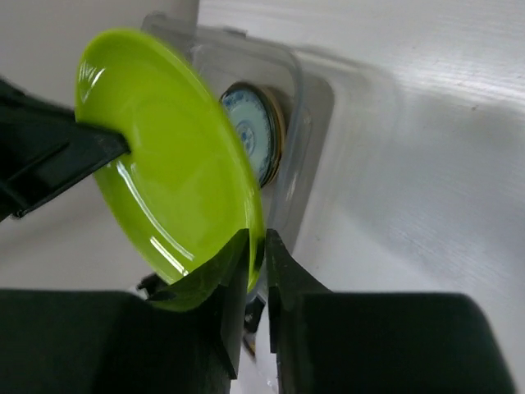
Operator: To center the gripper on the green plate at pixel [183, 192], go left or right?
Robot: left
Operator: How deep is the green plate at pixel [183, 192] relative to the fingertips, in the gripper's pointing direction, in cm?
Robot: 4.4 centimetres
